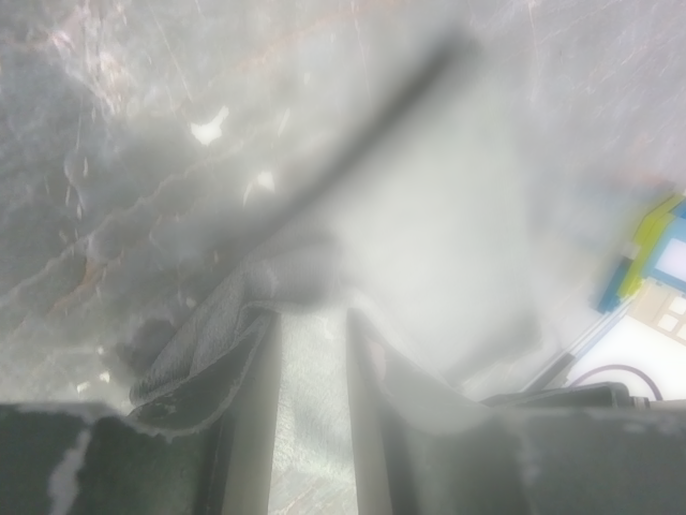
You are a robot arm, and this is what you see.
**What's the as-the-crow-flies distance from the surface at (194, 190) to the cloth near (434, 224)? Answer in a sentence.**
I'd say 10.2 cm.

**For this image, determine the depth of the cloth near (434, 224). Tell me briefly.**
Roughly 18.8 cm.

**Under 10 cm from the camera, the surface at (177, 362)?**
No.

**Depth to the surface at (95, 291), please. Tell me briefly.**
Estimated at 11.3 cm.

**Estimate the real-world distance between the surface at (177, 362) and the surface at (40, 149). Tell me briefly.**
Just about 7.1 cm.

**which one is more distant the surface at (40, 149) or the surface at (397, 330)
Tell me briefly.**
the surface at (397, 330)

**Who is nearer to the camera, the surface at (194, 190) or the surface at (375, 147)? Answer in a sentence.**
The surface at (194, 190) is in front.

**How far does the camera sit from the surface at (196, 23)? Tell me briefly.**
Somewhere near 9.9 cm.

